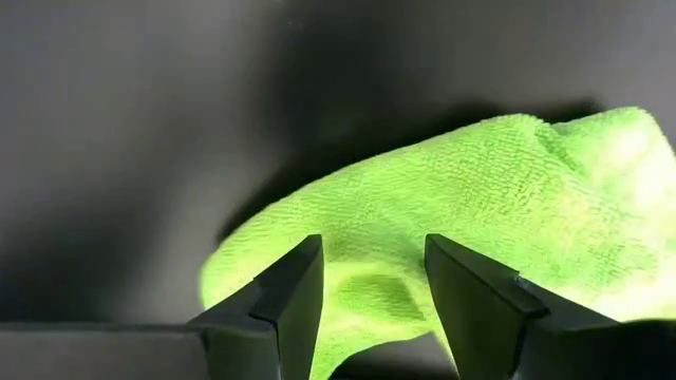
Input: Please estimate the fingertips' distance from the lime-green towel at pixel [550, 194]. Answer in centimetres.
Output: 6.5 cm
